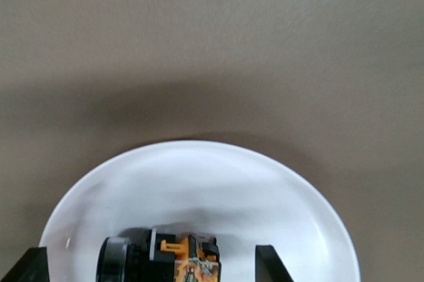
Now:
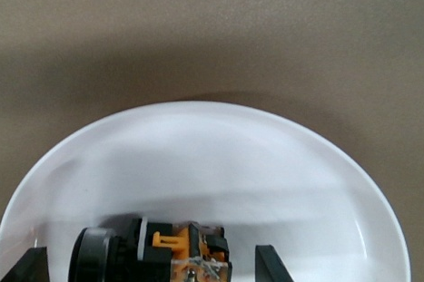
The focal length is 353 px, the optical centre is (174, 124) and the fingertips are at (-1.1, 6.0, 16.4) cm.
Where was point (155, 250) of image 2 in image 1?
[163, 254]
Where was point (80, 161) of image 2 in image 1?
[104, 185]
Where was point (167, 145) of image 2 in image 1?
[172, 173]
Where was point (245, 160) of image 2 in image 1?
[232, 185]
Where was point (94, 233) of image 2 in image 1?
[115, 241]
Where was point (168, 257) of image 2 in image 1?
[172, 259]
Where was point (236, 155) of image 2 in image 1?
[225, 181]
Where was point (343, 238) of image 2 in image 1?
[308, 247]
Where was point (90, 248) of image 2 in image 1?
[112, 253]
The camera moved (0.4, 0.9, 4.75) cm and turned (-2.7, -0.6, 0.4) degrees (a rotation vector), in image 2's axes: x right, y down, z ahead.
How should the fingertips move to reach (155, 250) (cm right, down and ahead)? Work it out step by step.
Match in image 1: (163, 254)
Lens distortion: small
Without the rotation = (163, 254) rotated by (2.7, 0.6, -0.4) degrees = (168, 235)
Disparity in y = 235 − 250 = -15 px
Pixels from centre = 235 − 124 = 111 px
Depth = (focal length × move down − pixels from centre × move ahead) ÷ disparity = (353 × 0.9 − 111 × 4.75) ÷ (-15) = (317.7 − 527.25) ÷ (-15) = -209.55 ÷ (-15) = 14.0 cm
Right of the camera = (x − centre x) × depth ÷ focal length = (155 − 174) × 14.0 ÷ 353 = -0.8 cm
Down from the camera = (y − centre y) × depth ÷ focal length = (250 − 124) × 14.0 ÷ 353 = 5.0 cm
From the fingertips = (right, down, depth) − fingertips = (-0.8, 5.0, 14.0) − (-1.1, 6.0, 16.4) = (0.3, -1.0, -2.4) cm
If I closed now, would that point be between the fingertips? maybe
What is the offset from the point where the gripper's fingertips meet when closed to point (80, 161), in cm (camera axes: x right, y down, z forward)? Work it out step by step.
Match in image 1: (104, 185)
Lens distortion: small
Without the rotation = (104, 185) rotated by (2.7, 0.6, -0.4) degrees = (109, 168)
Disparity in x = 109 − 80 = 29 px
Pixels from centre = 109 − 174 = -65 px
Depth = (focal length × move right − pixels from centre × move ahead) ÷ disparity = (353 × 0.4 − (-65) × 4.75) ÷ 29 = (141.2 − (-308.75)) ÷ 29 = 449.95 ÷ 29 = 15.5 cm
Right of the camera = (x − centre x) × depth ÷ focal length = (80 − 174) × 15.5 ÷ 353 = -4.1 cm
Down from the camera = (y − centre y) × depth ÷ focal length = (161 − 124) × 15.5 ÷ 353 = 1.6 cm
From the fingertips = (right, down, depth) − fingertips = (-4.1, 1.6, 15.5) − (-1.1, 6.0, 16.4) = (-3.0, -4.4, -0.9) cm
If I closed now, would that point be between the fingertips? no
